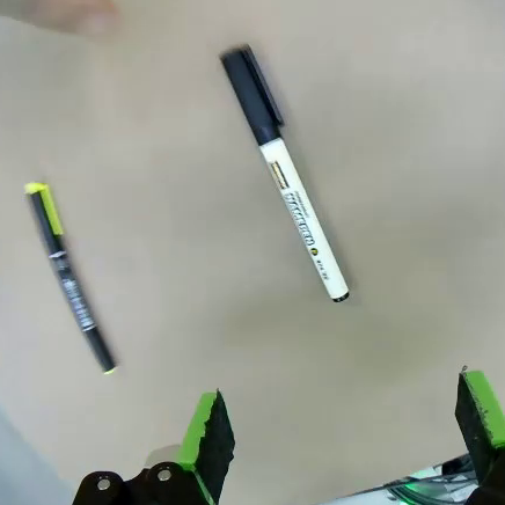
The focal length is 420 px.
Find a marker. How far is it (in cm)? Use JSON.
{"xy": [264, 118], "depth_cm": 18.9}
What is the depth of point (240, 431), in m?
0.263
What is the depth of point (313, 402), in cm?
24.8
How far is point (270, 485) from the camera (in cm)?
27.9
